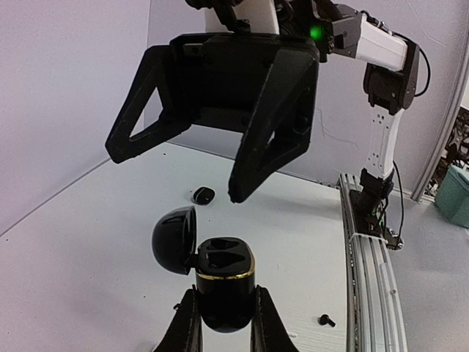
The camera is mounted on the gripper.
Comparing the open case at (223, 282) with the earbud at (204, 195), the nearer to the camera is the open case.
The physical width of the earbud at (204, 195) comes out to 1.8 in.
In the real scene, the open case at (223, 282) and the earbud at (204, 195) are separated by 20.7 in, point to point.
